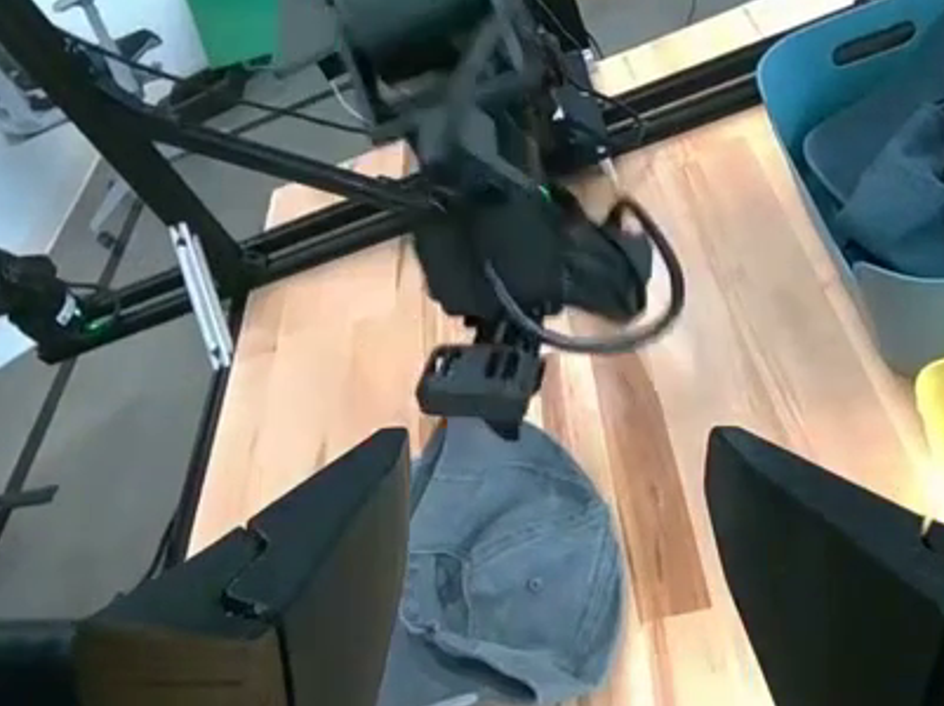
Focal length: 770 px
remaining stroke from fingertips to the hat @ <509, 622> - 278 mm
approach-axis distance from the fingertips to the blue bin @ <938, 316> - 295 mm
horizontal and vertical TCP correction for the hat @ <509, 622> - 6 mm left, 277 mm down
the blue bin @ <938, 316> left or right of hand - right
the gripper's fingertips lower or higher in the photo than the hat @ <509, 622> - higher
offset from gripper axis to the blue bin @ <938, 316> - 227 mm right, 85 mm down
